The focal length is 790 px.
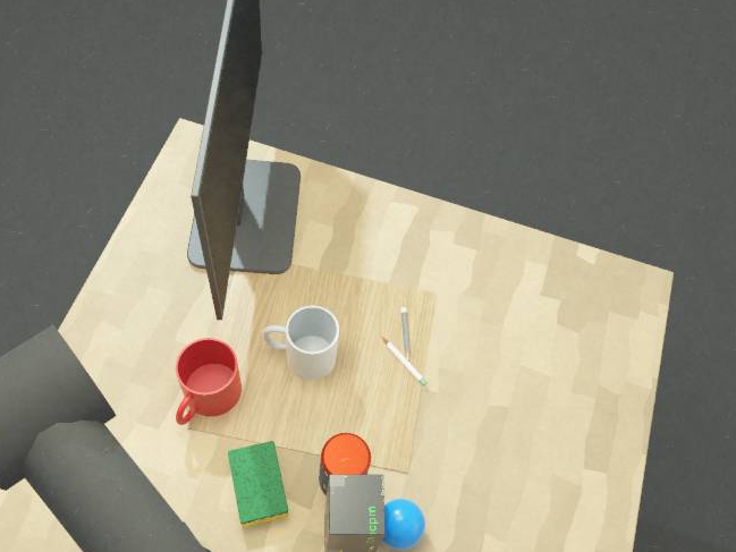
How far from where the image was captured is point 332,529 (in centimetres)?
92.6

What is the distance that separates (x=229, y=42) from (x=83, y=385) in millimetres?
527

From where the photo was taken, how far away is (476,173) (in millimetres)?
2369

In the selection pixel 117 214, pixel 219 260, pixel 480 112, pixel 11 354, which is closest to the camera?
pixel 11 354

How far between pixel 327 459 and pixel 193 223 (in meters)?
0.490

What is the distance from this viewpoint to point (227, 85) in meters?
0.983

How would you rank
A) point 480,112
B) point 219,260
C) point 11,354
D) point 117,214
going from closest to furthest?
point 11,354, point 219,260, point 117,214, point 480,112

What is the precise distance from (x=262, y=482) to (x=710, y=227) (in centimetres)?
175.4

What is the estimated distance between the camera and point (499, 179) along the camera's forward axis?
2365mm

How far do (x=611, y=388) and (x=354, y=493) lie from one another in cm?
50.7

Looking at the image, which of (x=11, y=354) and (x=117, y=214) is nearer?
(x=11, y=354)

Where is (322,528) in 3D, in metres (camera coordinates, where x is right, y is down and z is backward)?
(-0.063, 0.354, -1.112)

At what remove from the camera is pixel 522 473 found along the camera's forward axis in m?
1.171

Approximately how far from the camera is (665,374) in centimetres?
210.5

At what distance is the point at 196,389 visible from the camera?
118.6cm

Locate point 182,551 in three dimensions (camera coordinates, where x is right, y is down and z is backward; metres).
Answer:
(-0.140, 0.207, -0.598)

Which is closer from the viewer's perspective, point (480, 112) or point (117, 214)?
point (117, 214)

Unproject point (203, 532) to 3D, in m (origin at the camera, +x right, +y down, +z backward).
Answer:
(-0.227, 0.354, -1.098)

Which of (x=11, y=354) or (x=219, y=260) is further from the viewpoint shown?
(x=219, y=260)

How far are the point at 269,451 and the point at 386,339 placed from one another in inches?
10.06

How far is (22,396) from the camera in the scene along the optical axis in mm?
585

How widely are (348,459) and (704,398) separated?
4.563 feet

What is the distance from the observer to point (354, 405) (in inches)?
47.16
